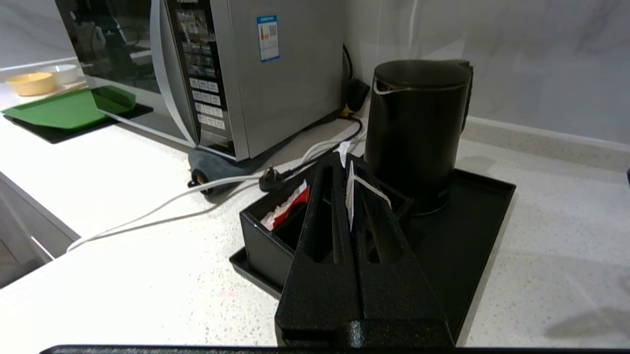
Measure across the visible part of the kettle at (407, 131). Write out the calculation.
Real size ≈ 11.5 cm
Edges: (367, 127), (458, 138)
Apparent size = √((458 - 367)² + (138 - 127)²) = 92 px
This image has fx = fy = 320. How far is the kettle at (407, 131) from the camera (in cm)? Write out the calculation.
Distance from the camera = focal length × real size / apparent size = 320 × 11.5 / 92 = 40.0 cm
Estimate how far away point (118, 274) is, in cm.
36.9
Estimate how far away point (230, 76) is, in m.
0.459
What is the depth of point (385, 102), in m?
0.379
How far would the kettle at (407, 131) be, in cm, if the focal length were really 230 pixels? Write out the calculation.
Distance from the camera = focal length × real size / apparent size = 230 × 11.5 / 92 = 28.8 cm
